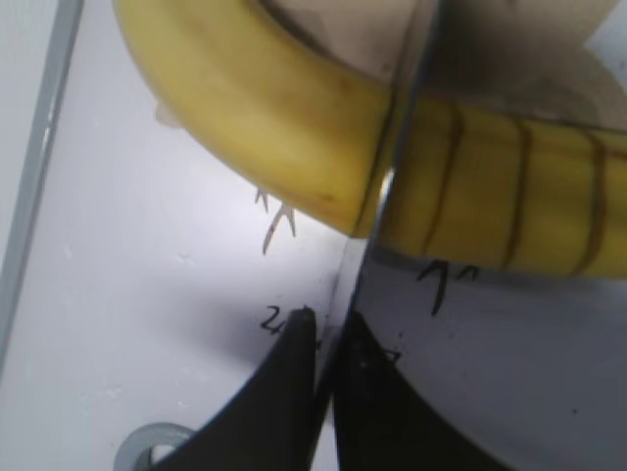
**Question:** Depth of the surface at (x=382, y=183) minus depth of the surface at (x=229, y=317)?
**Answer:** -4.3 cm

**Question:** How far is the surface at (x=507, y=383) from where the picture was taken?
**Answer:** 13.0 cm

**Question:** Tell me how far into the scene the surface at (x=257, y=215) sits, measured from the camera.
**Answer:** 13.3 cm

